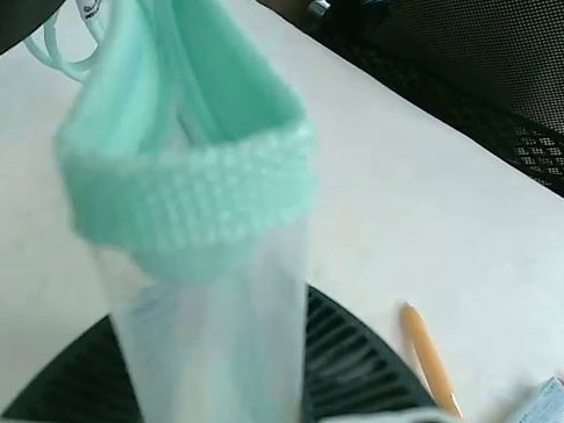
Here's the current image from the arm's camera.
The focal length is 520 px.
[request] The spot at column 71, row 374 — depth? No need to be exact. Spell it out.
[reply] nine centimetres
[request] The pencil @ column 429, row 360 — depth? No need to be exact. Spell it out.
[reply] thirty-one centimetres
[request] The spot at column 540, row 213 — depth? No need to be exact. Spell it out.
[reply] forty-seven centimetres
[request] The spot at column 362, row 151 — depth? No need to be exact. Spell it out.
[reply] forty-four centimetres
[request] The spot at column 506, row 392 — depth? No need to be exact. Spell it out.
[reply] thirty-four centimetres
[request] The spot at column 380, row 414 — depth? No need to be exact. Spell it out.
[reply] nine centimetres
